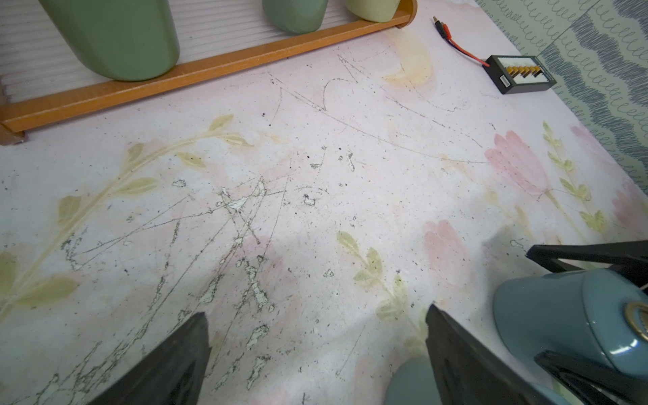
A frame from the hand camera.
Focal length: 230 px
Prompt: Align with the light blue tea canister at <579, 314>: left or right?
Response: right

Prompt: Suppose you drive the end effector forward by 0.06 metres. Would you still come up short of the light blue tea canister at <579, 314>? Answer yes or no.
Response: No.

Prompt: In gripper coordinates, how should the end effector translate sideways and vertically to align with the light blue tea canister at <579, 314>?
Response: 0.183 metres to the right, then 0.054 metres down.

